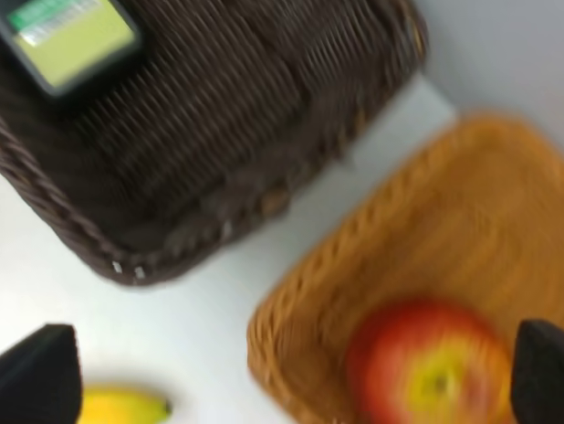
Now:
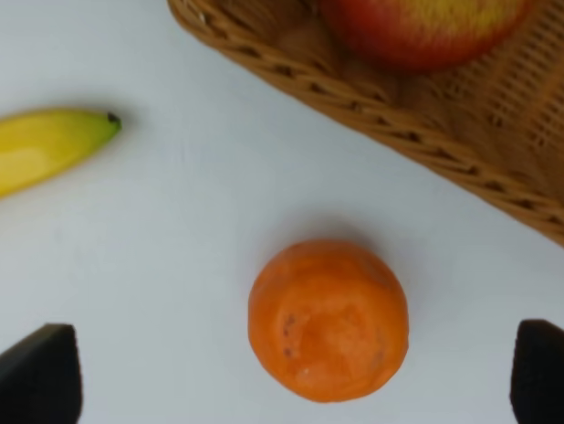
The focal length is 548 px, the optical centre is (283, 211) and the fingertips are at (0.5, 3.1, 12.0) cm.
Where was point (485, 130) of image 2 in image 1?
out of view
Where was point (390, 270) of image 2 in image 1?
out of view
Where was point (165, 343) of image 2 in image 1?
out of view
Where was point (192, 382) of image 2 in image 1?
out of view
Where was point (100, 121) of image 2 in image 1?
[159, 408]
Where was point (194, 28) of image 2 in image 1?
[260, 381]
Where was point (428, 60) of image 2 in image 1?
out of view
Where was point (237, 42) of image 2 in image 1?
[287, 398]
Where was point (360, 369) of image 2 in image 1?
out of view
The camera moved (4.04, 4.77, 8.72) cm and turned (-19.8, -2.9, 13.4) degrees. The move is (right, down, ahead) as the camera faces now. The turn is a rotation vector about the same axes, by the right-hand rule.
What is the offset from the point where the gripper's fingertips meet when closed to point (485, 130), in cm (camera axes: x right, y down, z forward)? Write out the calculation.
Same point in image 1: out of view, so can't triangulate
Depth: about 24.1 cm
Right of the camera = (x - centre x) * depth / focal length = (485 - 283) * 24.1 / 548 = 8.9 cm
Down from the camera = (y - centre y) * depth / focal length = (130 - 211) * 24.1 / 548 = -3.6 cm
Offset = (right, down, depth) - fingertips = (8.9, -3.6, 24.1) - (0.5, 3.1, 12.0) = (8.4, -6.7, 12.1) cm
Between the fingers? no
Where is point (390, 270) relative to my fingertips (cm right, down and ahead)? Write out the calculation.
Same point in image 1: out of view, so can't triangulate
Depth: about 24.8 cm
Right of the camera = (x - centre x) * depth / focal length = (390 - 283) * 24.8 / 548 = 4.8 cm
Down from the camera = (y - centre y) * depth / focal length = (270 - 211) * 24.8 / 548 = 2.7 cm
Offset = (right, down, depth) - fingertips = (4.8, 2.7, 24.8) - (0.5, 3.1, 12.0) = (4.3, -0.4, 12.8) cm
Between the fingers? no
